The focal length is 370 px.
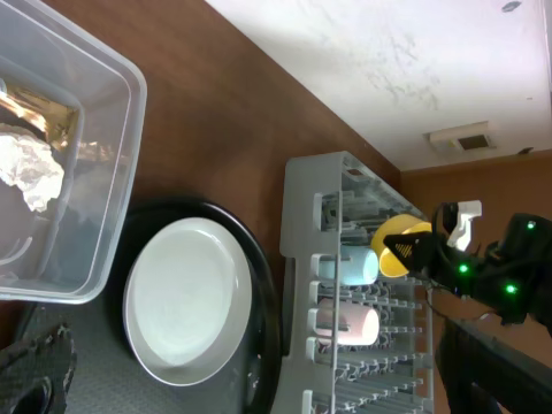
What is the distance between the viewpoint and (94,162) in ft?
1.006

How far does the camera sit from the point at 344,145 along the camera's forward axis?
2.752 feet

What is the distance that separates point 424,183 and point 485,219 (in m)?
0.187

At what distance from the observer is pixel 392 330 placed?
81.0 centimetres

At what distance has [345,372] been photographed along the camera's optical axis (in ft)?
1.918

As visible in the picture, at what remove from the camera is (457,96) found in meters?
0.728

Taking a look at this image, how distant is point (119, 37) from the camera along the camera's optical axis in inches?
15.79

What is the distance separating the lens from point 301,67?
2.177 ft

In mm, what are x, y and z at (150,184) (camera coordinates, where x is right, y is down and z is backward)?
(-143, -25, -417)

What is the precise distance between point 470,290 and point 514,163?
2.058ft

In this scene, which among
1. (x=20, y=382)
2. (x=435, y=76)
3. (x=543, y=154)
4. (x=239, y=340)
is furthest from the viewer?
(x=543, y=154)

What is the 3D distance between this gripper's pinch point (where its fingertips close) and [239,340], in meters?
0.410

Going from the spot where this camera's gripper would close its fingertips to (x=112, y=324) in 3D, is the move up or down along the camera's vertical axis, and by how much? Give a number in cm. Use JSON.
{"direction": "down", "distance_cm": 8.3}

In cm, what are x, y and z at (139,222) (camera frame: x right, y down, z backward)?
(-14.7, 1.7, -39.6)

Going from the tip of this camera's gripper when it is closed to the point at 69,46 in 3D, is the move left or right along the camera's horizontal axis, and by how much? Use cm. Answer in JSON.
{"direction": "left", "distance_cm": 14.4}

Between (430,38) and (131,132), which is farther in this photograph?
(430,38)

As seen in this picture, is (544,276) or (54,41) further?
(544,276)

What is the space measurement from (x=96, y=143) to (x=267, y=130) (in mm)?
337

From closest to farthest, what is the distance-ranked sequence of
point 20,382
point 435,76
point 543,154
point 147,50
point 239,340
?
point 20,382 < point 147,50 < point 239,340 < point 435,76 < point 543,154

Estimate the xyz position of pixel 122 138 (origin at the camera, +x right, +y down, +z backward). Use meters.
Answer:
(-0.121, -0.054, -0.288)

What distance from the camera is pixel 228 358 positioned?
1.515ft

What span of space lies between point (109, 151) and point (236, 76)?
314 millimetres

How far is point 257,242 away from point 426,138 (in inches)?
23.02

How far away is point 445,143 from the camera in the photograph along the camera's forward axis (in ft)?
2.961

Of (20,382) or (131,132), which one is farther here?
(131,132)

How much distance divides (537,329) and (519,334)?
0.038m

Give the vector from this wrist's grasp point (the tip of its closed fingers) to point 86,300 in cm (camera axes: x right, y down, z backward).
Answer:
(-12.0, 2.8, -14.6)
